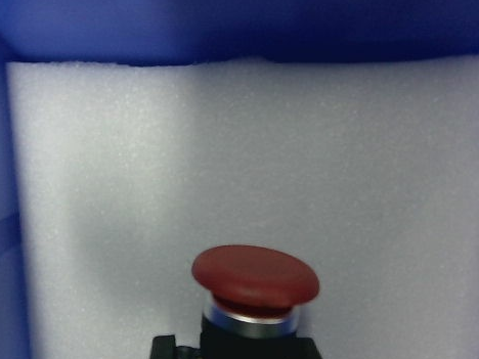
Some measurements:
End to end, the red button at pixel (252, 279) spans about 1.5 inches.
